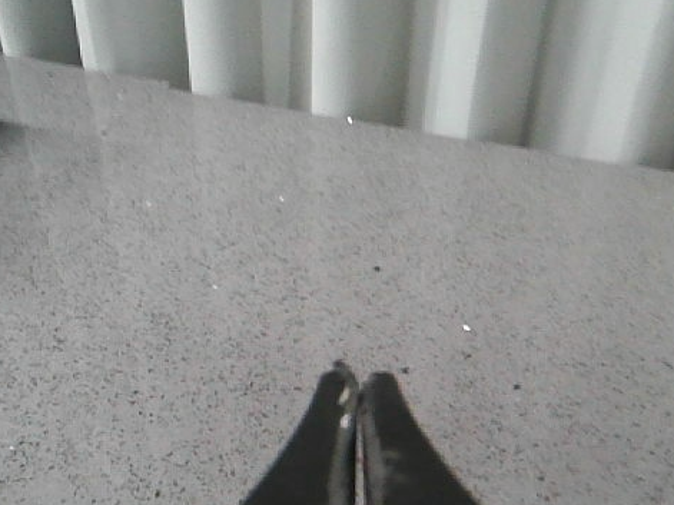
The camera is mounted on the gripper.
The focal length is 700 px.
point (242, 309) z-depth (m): 0.42
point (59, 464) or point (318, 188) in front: point (59, 464)
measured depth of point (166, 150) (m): 0.58
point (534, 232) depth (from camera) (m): 0.50
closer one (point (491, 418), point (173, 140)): point (491, 418)
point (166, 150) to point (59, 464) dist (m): 0.31
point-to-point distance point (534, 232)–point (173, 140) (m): 0.31
